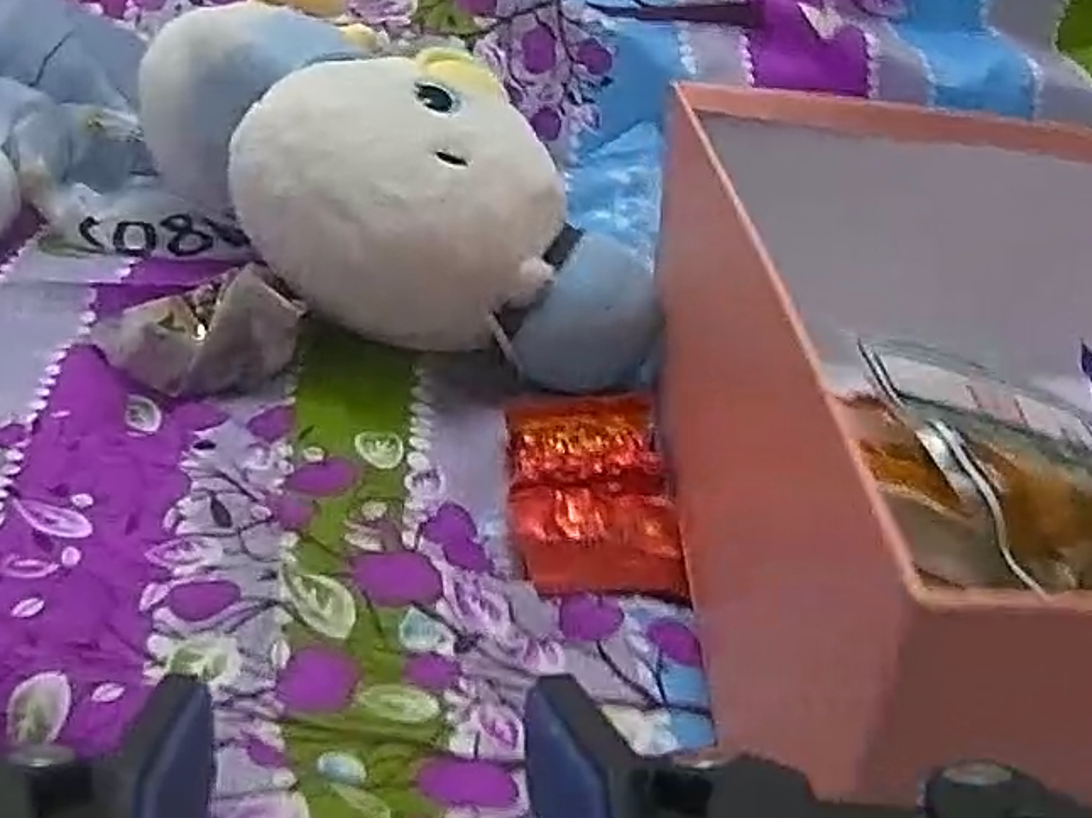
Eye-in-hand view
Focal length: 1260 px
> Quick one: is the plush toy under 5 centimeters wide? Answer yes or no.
No.
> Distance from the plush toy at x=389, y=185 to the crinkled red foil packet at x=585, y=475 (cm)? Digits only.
12.4
